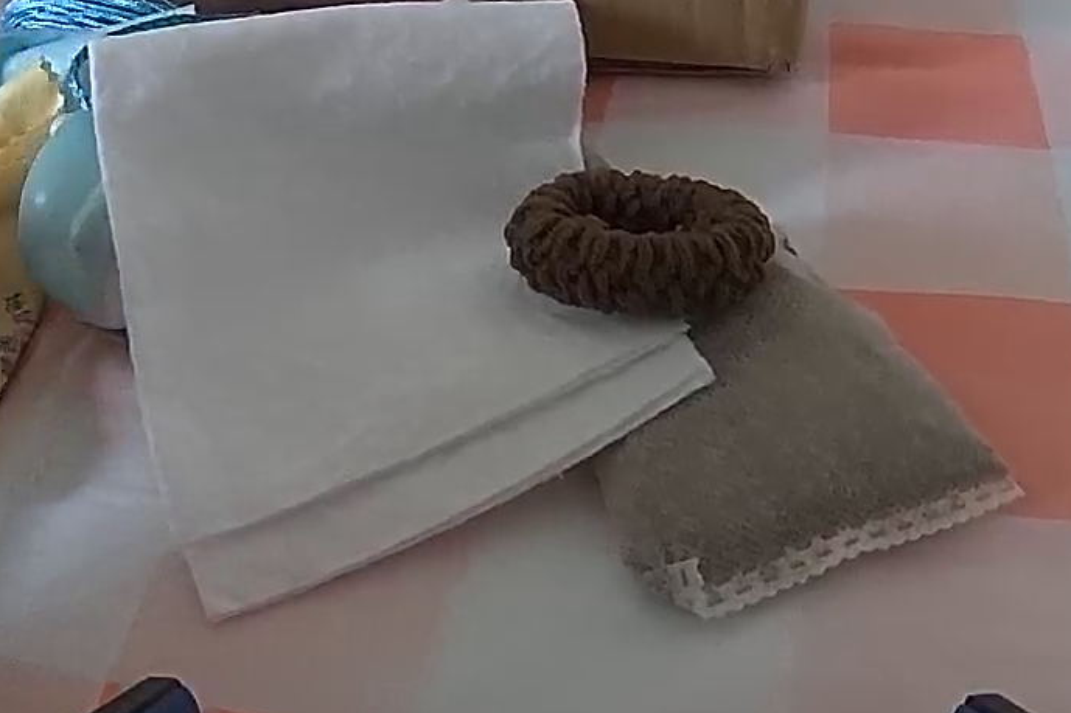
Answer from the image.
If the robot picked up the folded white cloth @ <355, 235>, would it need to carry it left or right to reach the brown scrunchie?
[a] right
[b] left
a
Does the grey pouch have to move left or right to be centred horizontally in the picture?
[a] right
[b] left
b
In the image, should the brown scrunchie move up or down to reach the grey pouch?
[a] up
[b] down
b
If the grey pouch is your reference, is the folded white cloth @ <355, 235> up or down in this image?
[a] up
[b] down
a
